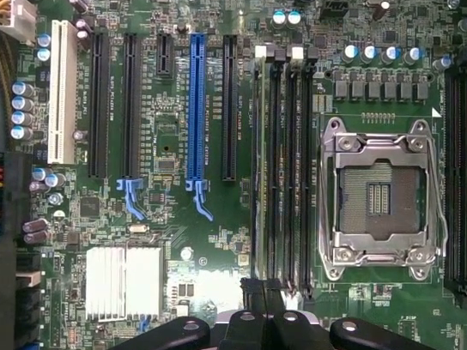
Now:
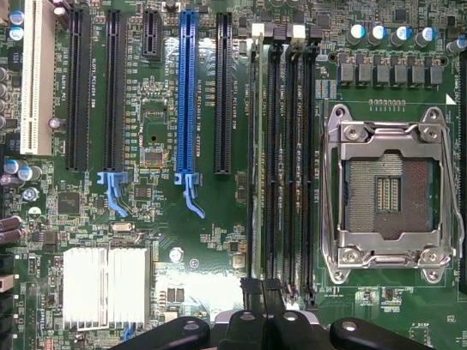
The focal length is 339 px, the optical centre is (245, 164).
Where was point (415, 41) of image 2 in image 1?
[403, 59]
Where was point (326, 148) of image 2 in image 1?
[322, 157]
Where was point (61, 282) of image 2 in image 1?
[83, 278]
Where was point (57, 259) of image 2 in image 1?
[79, 257]
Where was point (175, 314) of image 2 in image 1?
[186, 307]
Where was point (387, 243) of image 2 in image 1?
[378, 243]
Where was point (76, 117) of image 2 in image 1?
[97, 130]
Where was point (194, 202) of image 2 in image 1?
[203, 206]
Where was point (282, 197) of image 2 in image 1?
[283, 202]
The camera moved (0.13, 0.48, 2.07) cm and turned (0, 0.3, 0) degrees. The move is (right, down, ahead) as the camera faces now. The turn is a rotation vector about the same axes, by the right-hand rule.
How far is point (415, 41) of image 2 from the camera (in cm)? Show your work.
In image 1: (403, 59)
Lens distortion: small
With the camera's turn undone = (403, 59) rotated by (0, -0.3, 0) degrees = (401, 59)
Shift in y = 59 - 41 = 18 px
Pixels from centre = 59 - 164 = -105 px
Depth = (focal length * move down - pixels from centre * move ahead) / shift = (339 * 0.48 - (-105) * 2.07) / 18 = (162.72 - (-217.35)) / 18 = 380.07 / 18 = 21.1 cm
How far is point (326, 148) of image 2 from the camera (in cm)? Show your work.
In image 1: (322, 157)
Lens distortion: small
With the camera's turn undone = (322, 157) rotated by (0, -0.3, 0) degrees = (320, 157)
Shift in y = 157 - 148 = 9 px, too small to triangulate
Depth by eye ≈ 19.7 cm
